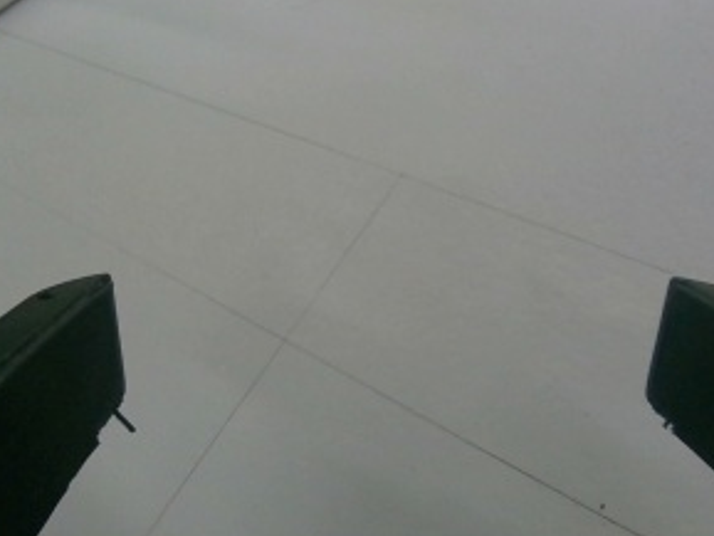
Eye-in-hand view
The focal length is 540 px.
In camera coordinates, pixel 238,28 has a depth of 0.319 meters.
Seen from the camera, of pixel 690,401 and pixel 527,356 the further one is pixel 527,356.
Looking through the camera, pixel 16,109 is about 0.303 meters away.
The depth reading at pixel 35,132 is 0.290 meters.
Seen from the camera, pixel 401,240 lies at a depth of 0.225 meters.
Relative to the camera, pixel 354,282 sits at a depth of 0.217 meters.
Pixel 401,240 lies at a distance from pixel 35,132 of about 0.219 meters.
